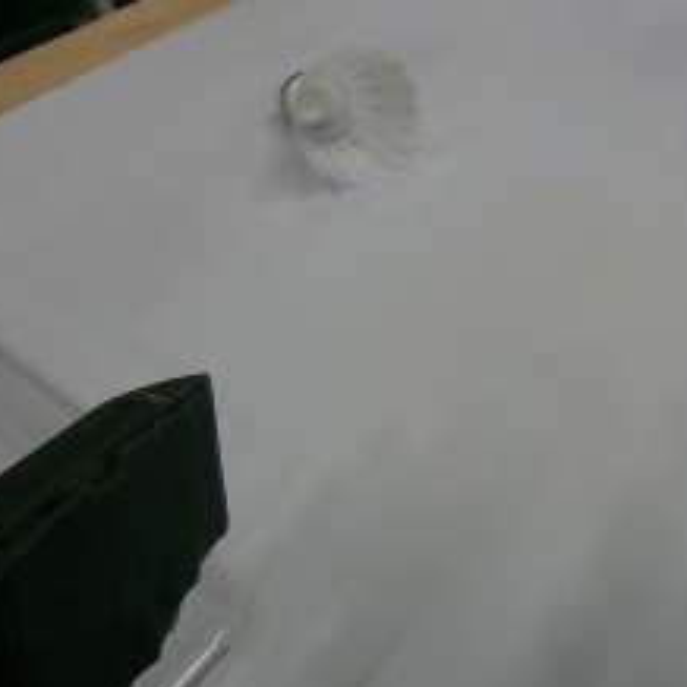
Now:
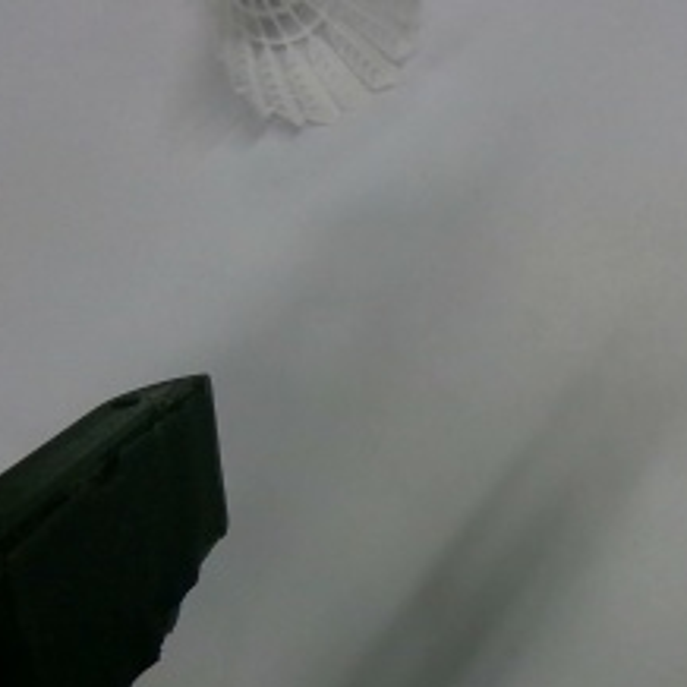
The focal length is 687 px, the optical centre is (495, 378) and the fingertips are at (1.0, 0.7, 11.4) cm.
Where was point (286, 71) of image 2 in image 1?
[331, 161]
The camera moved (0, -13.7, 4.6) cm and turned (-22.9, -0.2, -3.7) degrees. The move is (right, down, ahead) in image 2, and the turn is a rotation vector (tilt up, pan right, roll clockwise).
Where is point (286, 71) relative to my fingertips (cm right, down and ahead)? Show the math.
In image 1: (331, 161)
Lens distortion: small
Without the rotation = (331, 161) rotated by (22.9, 0.2, 3.7) degrees = (320, -221)
Parallax in y = -221 − 71 = -292 px
Pixels from centre = -221 − 378 = -599 px
Depth = (focal length × move down − pixels from centre × move ahead) / parallax = (687 × (-13.7) − (-599) × 4.6) / (-292) = (-9411.9 − (-2755.4)) / (-292) = -6656.5 / (-292) = 22.8 cm
Right of the camera = (x − centre x) × depth / focal length = (286 − 495) × 22.8 / 687 = -6.9 cm
Down from the camera = (y − centre y) × depth / focal length = (71 − 378) × 22.8 / 687 = -10.2 cm
Offset = (right, down, depth) − fingertips = (-6.9, -10.2, 22.8) − (1.0, 0.7, 11.4) = (-7.9, -10.9, 11.4) cm
If I closed now, would that point be between the fingertips? no
